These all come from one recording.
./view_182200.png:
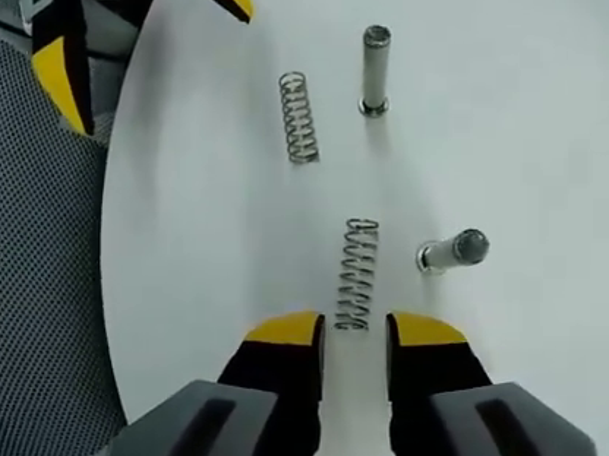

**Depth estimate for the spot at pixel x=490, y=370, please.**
The spot at pixel x=490, y=370 appears at a camera distance of 12 cm.

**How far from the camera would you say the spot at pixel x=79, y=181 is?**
The range from the camera to the spot at pixel x=79, y=181 is 20 cm.

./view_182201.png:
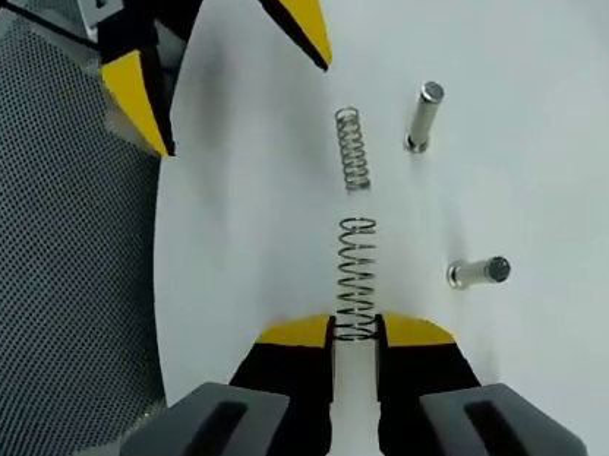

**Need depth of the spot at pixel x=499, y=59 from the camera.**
In camera coordinates, the spot at pixel x=499, y=59 has a depth of 19 cm.

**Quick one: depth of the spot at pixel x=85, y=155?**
Relative to the camera, the spot at pixel x=85, y=155 sits at a depth of 19 cm.

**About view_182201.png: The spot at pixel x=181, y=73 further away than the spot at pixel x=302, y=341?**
yes

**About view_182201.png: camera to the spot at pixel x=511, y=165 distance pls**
Seen from the camera, the spot at pixel x=511, y=165 lies at a depth of 17 cm.

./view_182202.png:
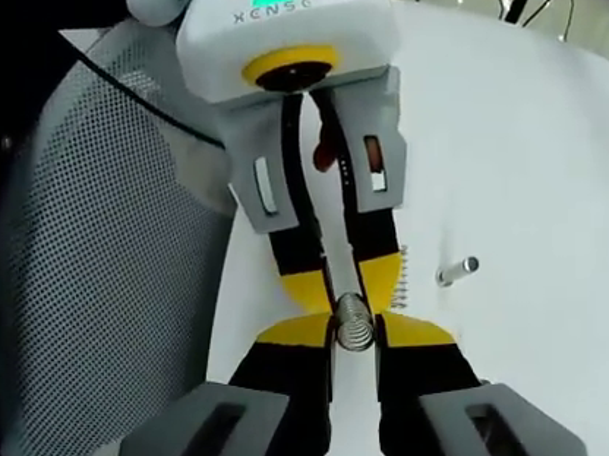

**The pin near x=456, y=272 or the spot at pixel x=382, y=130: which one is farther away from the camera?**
Between the pin near x=456, y=272 and the spot at pixel x=382, y=130, the more distant from the lens is the pin near x=456, y=272.

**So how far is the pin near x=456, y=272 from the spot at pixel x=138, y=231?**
A straight line from the pin near x=456, y=272 to the spot at pixel x=138, y=231 would be 24 cm long.

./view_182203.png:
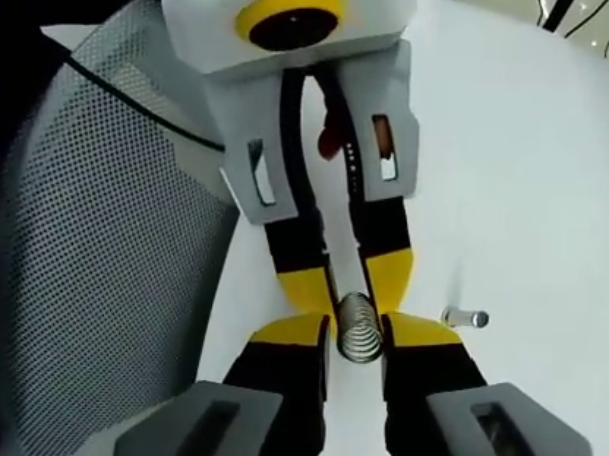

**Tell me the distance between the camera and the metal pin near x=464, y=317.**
The range from the camera to the metal pin near x=464, y=317 is 18 cm.

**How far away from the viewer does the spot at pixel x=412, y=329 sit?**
Measured from the camera, the spot at pixel x=412, y=329 is 9 cm away.

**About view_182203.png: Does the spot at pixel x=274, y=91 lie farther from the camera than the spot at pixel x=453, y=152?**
no

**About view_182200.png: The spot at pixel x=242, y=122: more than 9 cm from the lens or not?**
yes

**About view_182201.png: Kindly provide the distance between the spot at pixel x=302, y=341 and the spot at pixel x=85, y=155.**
As the crow flies, the spot at pixel x=302, y=341 to the spot at pixel x=85, y=155 is 21 cm.

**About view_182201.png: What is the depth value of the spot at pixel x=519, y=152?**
The spot at pixel x=519, y=152 is at a depth of 17 cm.

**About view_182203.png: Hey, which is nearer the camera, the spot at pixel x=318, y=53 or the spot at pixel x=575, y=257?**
Comparing how far the spot at pixel x=318, y=53 and the spot at pixel x=575, y=257 are from the camera, the nearer is the spot at pixel x=318, y=53.

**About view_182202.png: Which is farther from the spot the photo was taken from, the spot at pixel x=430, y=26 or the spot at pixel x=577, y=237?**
Given the spot at pixel x=430, y=26 and the spot at pixel x=577, y=237, the farther one from the lens is the spot at pixel x=430, y=26.

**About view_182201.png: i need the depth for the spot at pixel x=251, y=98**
The distance between the lens and the spot at pixel x=251, y=98 is 22 cm.

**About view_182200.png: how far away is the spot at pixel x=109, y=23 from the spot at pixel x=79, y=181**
A string stretched from the spot at pixel x=79, y=181 to the spot at pixel x=109, y=23 would measure 14 cm.

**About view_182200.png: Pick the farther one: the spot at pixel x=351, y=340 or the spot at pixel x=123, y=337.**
Measured from the camera, the farther of the spot at pixel x=351, y=340 and the spot at pixel x=123, y=337 is the spot at pixel x=123, y=337.

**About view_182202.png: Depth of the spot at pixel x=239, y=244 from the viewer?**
The photo places the spot at pixel x=239, y=244 at a depth of 27 cm.

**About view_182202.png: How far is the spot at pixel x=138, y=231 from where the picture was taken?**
The camera's distance to the spot at pixel x=138, y=231 comes out to 22 cm.

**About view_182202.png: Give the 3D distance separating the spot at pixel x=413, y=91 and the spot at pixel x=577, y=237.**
The 3D distance between the spot at pixel x=413, y=91 and the spot at pixel x=577, y=237 comes to 25 cm.

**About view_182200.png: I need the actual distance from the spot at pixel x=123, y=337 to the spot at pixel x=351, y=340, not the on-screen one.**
The segment joining the spot at pixel x=123, y=337 and the spot at pixel x=351, y=340 has a length of 13 cm.

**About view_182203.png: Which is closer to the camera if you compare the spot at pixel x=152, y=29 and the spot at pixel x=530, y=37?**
Comparing the spot at pixel x=152, y=29 and the spot at pixel x=530, y=37, the smaller distance from the camera belongs to the spot at pixel x=152, y=29.

